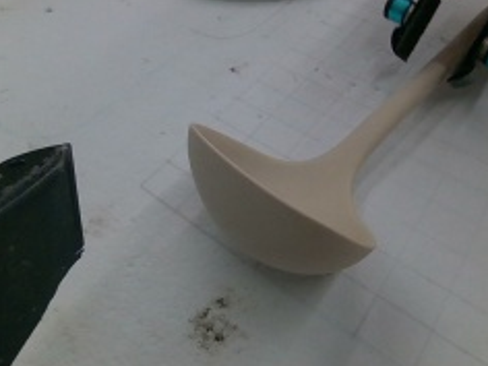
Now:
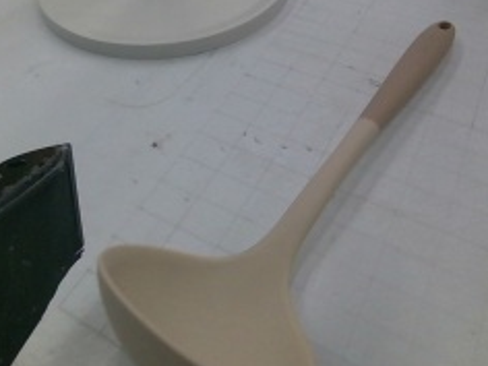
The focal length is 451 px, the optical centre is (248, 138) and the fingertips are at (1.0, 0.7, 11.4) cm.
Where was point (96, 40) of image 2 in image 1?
out of view
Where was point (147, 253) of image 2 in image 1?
[228, 142]
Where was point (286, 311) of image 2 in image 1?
[347, 211]
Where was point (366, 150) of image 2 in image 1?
[428, 95]
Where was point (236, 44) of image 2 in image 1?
out of view
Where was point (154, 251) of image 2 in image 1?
[233, 142]
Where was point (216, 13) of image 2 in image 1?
out of view
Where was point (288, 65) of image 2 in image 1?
[362, 17]
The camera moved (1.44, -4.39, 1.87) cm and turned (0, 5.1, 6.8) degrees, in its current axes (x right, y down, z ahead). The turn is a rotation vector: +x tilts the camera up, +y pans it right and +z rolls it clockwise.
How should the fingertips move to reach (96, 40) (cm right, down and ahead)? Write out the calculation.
Match in image 1: out of view, so can't triangulate
Depth ~ 31.2 cm
Right of the camera = (x - centre x) * depth / focal length = (96 - 248) * 31.2 / 451 = -10.5 cm
Down from the camera = (y - centre y) * depth / focal length = (40 - 138) * 31.2 / 451 = -6.8 cm
From the fingertips = (right, down, depth) - fingertips = (-10.5, -6.8, 31.2) - (1.0, 0.7, 11.4) = (-11.5, -7.5, 19.8) cm
Would the fingertips close on that exact spot? no
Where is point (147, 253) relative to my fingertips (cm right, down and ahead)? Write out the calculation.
Match in image 1: (228, 142)
Lens distortion: small
Without the rotation = (228, 142) rotated by (0, -5.1, -6.8) degrees = (188, 147)
Disparity in y = 147 - 253 = -106 px
Pixels from centre = 147 - 138 = 9 px
Depth = (focal length * move down - pixels from centre * move ahead) / disparity = (451 * (-4.39) - 9 * 1.87) / (-106) = (-1979.89 - 16.83) / (-106) = -1996.72 / (-106) = 18.8 cm
Right of the camera = (x - centre x) * depth / focal length = (147 - 248) * 18.8 / 451 = -4.2 cm
Down from the camera = (y - centre y) * depth / focal length = (253 - 138) * 18.8 / 451 = 4.8 cm
From the fingertips = (right, down, depth) - fingertips = (-4.2, 4.8, 18.8) - (1.0, 0.7, 11.4) = (-5.2, 4.1, 7.4) cm
Would the fingertips close on that exact spot? no
